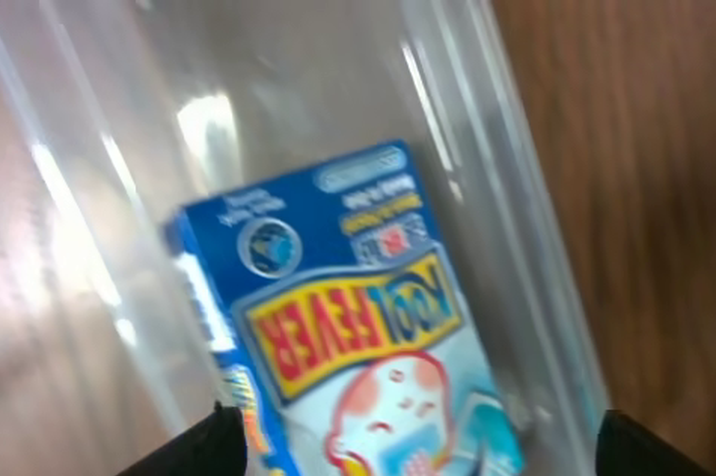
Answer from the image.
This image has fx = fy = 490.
What left-right shift would put the TCP in line with the container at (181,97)?
Answer:
Left by 11.2 centimetres.
Tell me the up/down offset of the container relative to the end effector's line of sight in the wrist image.
Answer:
Up by 5.0 centimetres.
Along the approach direction, how far must the gripper still advance to reach the container?
Answer:
16.6 centimetres.
